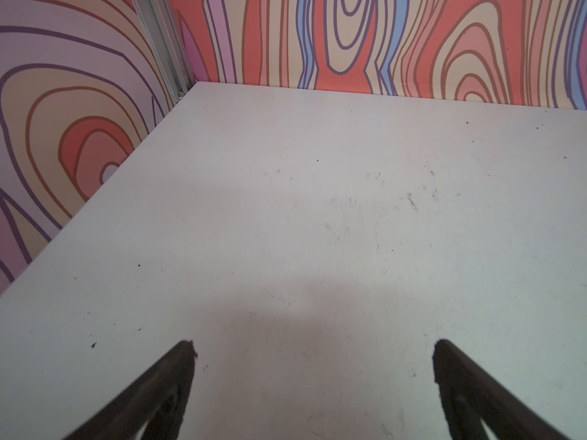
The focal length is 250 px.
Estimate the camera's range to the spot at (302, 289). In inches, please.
7.2 inches.
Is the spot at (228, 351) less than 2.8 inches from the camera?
No.
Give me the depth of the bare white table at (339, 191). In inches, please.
9.5 inches.
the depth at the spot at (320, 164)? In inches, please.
10.5 inches.
